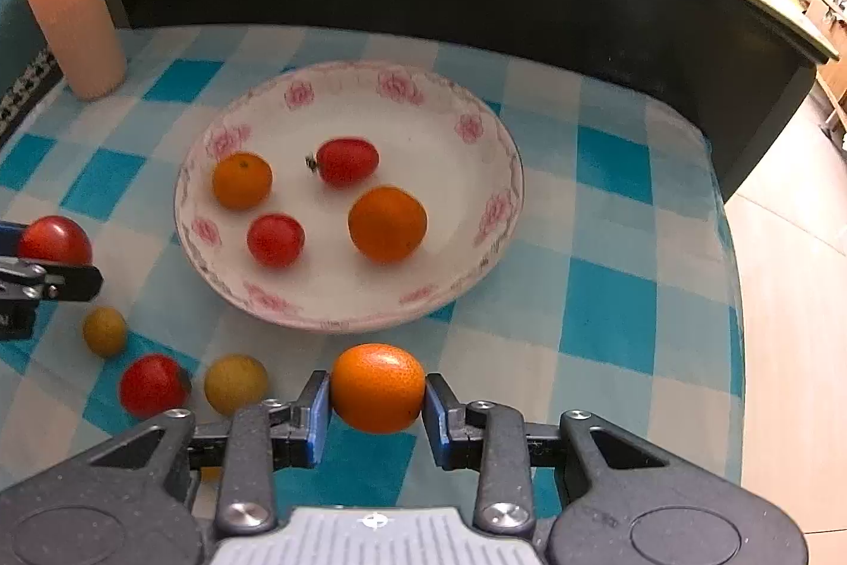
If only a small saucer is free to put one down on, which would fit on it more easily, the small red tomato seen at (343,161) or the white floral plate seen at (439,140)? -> the small red tomato
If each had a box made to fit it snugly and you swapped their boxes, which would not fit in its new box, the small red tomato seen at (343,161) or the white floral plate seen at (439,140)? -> the white floral plate
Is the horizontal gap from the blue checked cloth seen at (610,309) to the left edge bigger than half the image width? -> yes
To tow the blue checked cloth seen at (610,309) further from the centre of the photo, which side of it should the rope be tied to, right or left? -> right
